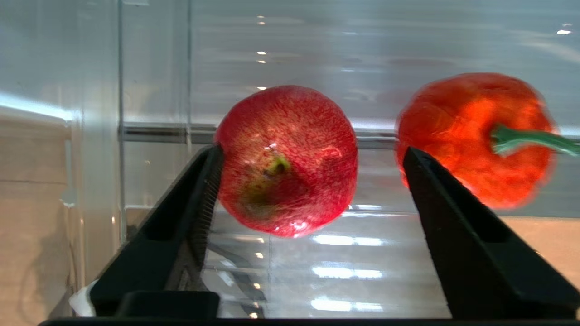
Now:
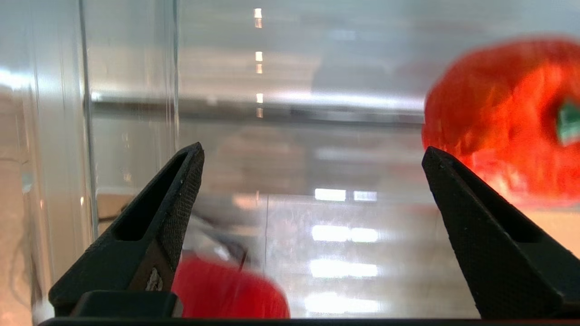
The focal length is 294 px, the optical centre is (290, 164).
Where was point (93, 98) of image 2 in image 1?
[125, 126]
